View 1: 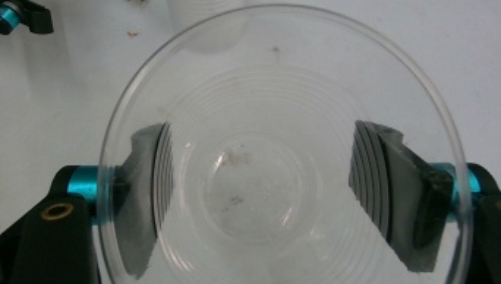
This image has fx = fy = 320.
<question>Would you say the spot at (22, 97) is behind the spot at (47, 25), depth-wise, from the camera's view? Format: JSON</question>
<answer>{"value": true}</answer>
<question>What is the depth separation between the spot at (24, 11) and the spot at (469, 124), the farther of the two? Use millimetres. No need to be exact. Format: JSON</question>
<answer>{"value_mm": 64}</answer>
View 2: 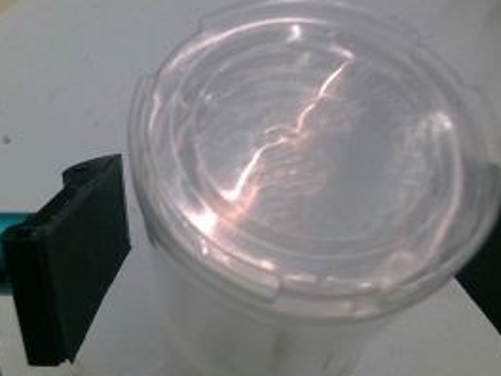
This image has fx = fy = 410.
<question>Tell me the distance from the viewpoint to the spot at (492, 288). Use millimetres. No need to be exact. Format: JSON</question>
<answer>{"value_mm": 92}</answer>
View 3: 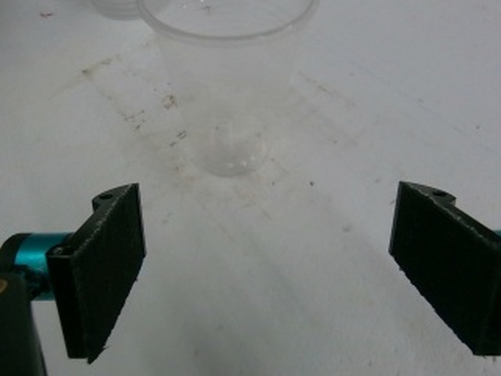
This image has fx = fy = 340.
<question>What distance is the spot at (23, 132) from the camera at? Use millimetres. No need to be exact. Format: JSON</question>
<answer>{"value_mm": 206}</answer>
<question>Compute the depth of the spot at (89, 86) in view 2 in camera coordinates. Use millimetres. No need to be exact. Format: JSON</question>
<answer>{"value_mm": 288}</answer>
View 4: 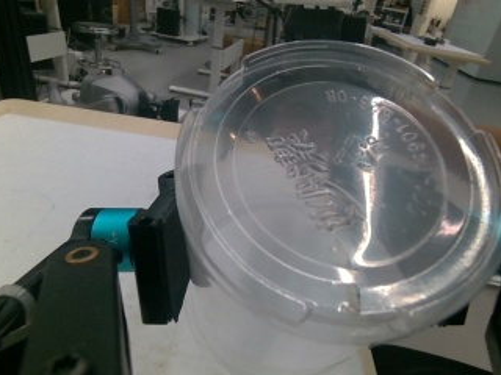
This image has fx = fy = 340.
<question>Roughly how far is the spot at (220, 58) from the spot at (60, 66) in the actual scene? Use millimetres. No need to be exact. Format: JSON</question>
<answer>{"value_mm": 1137}</answer>
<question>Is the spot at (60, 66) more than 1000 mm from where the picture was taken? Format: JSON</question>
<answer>{"value": true}</answer>
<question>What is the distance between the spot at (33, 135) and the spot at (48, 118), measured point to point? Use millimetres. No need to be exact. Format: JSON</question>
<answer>{"value_mm": 105}</answer>
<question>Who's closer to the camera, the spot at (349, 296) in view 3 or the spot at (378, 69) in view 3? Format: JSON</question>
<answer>{"value": "spot at (349, 296) in view 3"}</answer>
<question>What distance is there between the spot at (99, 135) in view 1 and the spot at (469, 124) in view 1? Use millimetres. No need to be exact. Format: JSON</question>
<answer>{"value_mm": 297}</answer>
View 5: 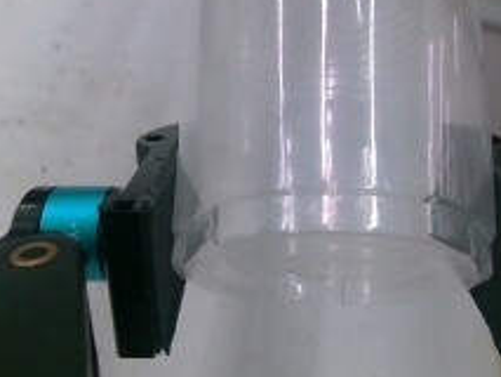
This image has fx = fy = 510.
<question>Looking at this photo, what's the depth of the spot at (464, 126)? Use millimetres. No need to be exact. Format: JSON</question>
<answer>{"value_mm": 81}</answer>
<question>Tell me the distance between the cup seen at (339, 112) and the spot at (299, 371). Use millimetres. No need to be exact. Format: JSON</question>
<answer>{"value_mm": 127}</answer>
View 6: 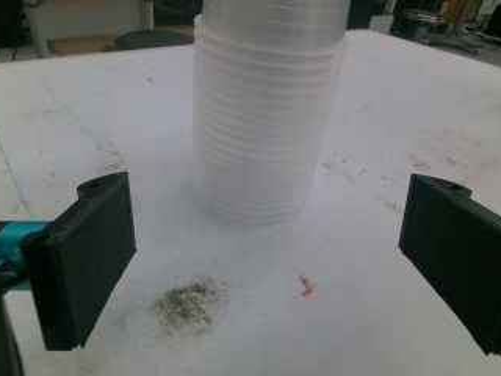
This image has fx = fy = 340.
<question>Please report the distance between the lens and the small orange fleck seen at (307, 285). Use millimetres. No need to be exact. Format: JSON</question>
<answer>{"value_mm": 159}</answer>
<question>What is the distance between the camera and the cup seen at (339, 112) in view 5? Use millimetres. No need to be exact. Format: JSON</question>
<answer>{"value_mm": 77}</answer>
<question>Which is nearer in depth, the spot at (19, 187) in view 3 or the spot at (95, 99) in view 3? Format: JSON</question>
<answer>{"value": "spot at (19, 187) in view 3"}</answer>
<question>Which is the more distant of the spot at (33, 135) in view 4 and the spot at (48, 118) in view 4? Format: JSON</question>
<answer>{"value": "spot at (48, 118) in view 4"}</answer>
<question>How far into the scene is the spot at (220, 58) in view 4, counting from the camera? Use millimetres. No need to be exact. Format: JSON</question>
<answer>{"value_mm": 2486}</answer>
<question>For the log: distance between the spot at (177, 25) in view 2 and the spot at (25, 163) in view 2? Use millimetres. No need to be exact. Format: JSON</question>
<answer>{"value_mm": 156}</answer>
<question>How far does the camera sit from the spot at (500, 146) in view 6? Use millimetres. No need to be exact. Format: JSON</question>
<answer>{"value_mm": 316}</answer>
